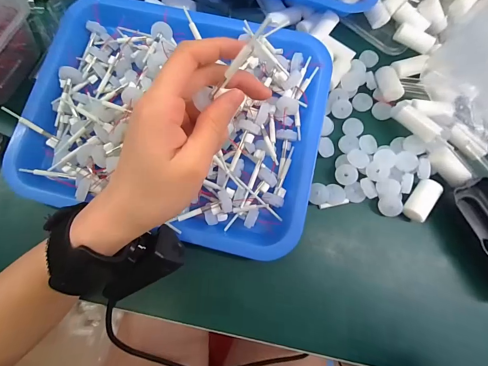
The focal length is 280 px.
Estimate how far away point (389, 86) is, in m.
0.302
